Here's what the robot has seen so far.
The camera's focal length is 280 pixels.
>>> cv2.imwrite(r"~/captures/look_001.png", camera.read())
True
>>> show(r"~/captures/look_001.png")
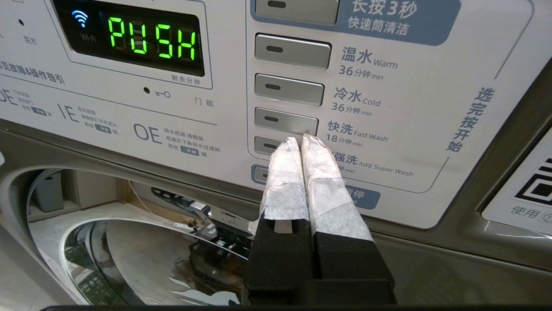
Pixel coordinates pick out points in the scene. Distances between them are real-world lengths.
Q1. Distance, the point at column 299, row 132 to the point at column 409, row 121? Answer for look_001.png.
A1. ~5.0 cm

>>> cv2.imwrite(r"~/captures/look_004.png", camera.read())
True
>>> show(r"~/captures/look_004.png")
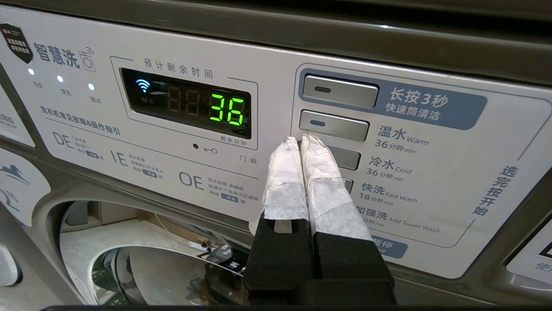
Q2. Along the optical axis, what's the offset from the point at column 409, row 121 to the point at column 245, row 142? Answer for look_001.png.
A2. ~2.7 cm

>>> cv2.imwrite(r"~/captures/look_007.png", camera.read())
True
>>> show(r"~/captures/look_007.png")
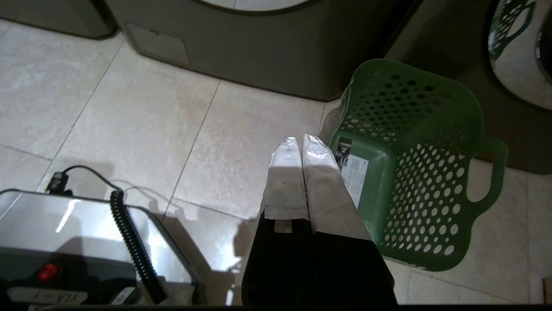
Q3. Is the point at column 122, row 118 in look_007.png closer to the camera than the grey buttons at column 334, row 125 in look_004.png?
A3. no

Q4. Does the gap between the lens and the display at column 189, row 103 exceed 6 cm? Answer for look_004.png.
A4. yes

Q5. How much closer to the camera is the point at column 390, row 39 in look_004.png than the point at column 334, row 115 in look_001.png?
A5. 3.0 cm

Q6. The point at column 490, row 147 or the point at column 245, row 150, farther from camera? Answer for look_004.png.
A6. the point at column 245, row 150

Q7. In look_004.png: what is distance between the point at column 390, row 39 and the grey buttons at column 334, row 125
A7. ~4.1 cm

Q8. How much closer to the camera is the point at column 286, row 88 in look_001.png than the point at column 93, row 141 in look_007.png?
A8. 65.2 cm

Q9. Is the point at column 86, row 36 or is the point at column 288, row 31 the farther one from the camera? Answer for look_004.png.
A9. the point at column 86, row 36

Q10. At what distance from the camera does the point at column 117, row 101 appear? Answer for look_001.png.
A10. ~16.2 cm

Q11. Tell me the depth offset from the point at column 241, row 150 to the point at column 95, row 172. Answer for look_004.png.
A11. ~6.0 cm

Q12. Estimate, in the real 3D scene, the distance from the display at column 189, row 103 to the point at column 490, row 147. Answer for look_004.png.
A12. ~13.7 cm

